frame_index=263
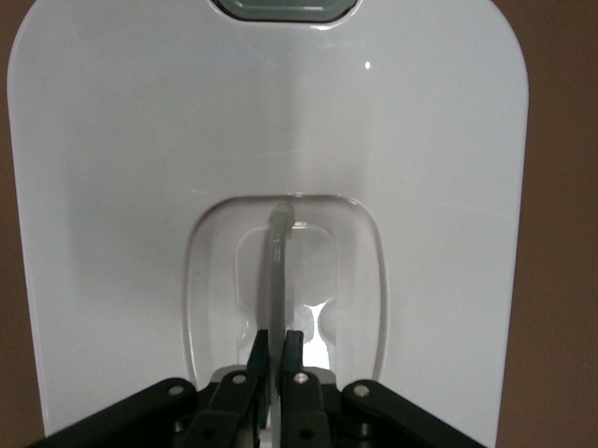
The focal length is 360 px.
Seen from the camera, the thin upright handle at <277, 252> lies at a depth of 0.165 m.
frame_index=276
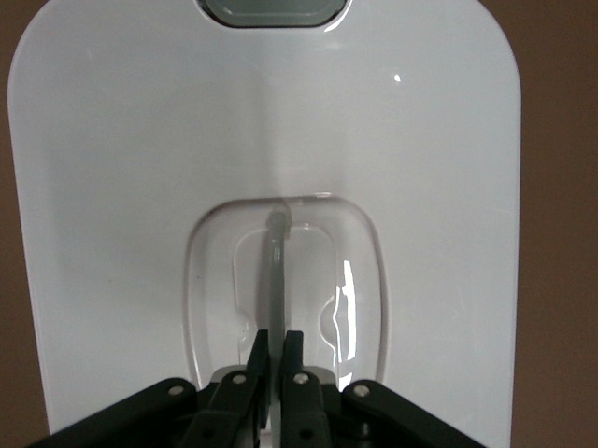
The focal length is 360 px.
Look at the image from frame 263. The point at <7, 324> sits 0.181 m from the camera.
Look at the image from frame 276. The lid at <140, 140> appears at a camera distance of 0.159 m.
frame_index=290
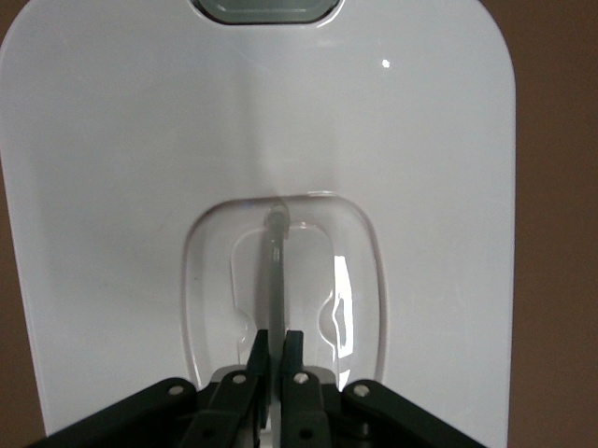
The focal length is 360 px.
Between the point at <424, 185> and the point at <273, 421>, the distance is 0.122 m.
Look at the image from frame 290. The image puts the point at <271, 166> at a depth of 0.162 m.
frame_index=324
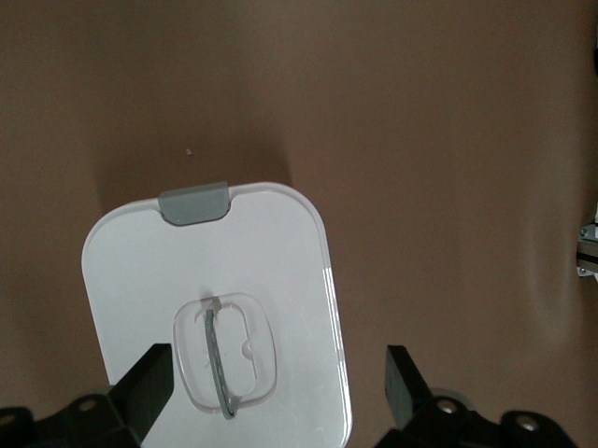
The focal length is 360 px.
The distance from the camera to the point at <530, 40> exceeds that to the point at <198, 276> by 0.145 m.
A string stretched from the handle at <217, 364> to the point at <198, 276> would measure 0.089 m.
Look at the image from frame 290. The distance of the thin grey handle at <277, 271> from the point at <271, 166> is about 0.047 m.
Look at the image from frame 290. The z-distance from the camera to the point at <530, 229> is 0.183 m.
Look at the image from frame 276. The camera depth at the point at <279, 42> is 0.156 m.
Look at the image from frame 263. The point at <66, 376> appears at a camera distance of 0.185 m.
